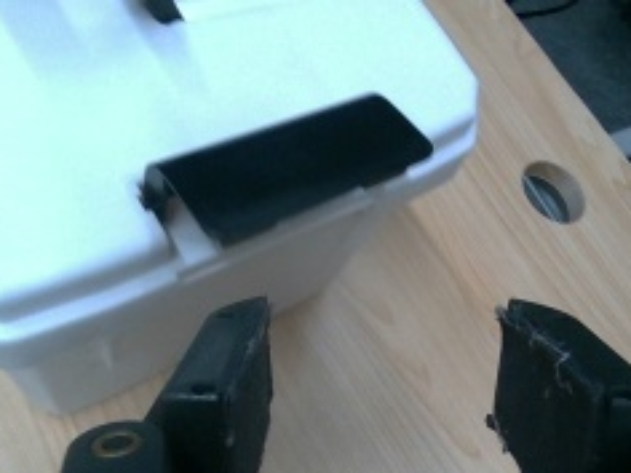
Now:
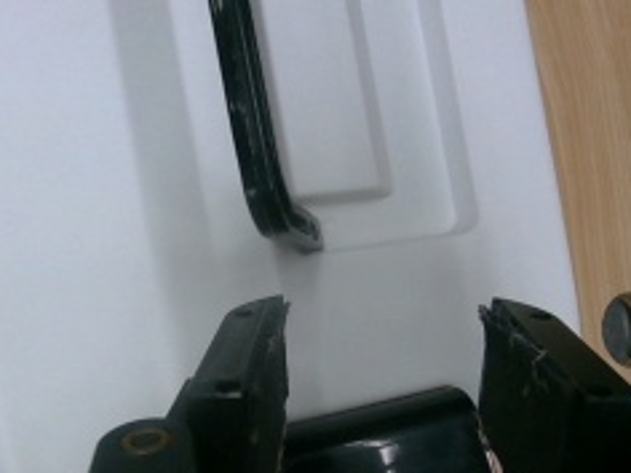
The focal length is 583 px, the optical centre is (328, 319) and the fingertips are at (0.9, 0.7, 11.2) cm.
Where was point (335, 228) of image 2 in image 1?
[190, 5]
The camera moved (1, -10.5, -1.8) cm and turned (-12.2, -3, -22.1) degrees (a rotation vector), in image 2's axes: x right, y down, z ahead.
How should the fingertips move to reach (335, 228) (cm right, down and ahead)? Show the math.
In image 1: (190, 5)
Lens distortion: small
With the camera's turn undone = (190, 5) rotated by (12.2, 3, 22.1) degrees = (375, -203)
Disparity in y = -203 − 228 = -431 px
Pixels from centre = -203 − 319 = -522 px
Depth = (focal length × move down − pixels from centre × move ahead) / disparity = (583 × (-10.5) − (-522) × (-1.8)) / (-431) = (-6121.5 − 939.6) / (-431) = -7061.1 / (-431) = 16.4 cm
Right of the camera = (x − centre x) × depth / focal length = (335 − 328) × 16.4 / 583 = 0.2 cm
Down from the camera = (y − centre y) × depth / focal length = (228 − 319) × 16.4 / 583 = -2.6 cm
From the fingertips = (right, down, depth) − fingertips = (0.2, -2.6, 16.4) − (0.9, 0.7, 11.2) = (-0.7, -3.3, 5.2) cm
Would closing now pinch that exact spot? no
